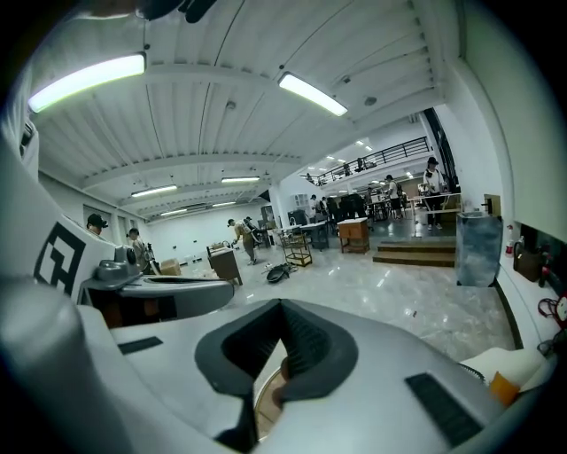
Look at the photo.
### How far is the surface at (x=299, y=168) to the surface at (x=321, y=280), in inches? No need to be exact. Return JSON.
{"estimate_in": 134}

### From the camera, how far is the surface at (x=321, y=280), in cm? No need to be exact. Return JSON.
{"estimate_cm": 207}

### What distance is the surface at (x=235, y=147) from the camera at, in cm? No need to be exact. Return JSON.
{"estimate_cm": 244}

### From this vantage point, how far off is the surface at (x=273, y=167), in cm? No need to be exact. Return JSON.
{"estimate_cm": 390}

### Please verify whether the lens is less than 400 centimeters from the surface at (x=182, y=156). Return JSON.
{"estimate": true}

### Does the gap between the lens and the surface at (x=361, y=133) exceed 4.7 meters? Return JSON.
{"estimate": false}

